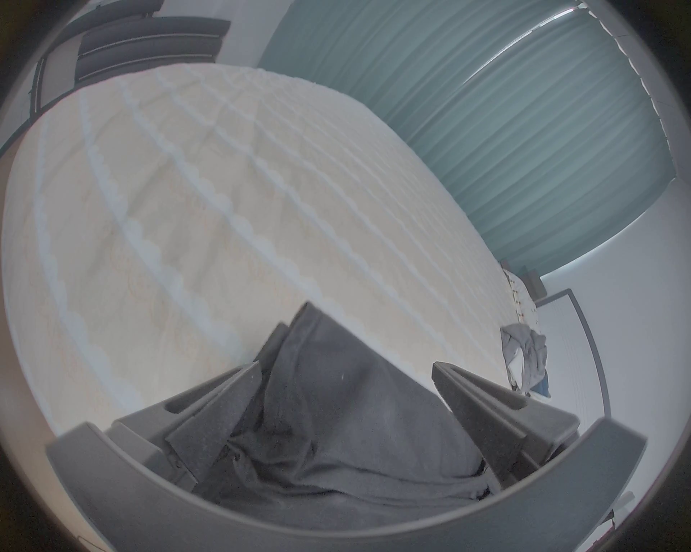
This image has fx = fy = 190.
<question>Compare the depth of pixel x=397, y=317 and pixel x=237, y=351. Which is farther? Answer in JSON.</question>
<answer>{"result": "pixel x=397, y=317"}</answer>
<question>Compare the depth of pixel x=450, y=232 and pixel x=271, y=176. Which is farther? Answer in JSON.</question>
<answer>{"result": "pixel x=450, y=232"}</answer>
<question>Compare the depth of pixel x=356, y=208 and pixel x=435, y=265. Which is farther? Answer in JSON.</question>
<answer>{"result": "pixel x=435, y=265"}</answer>
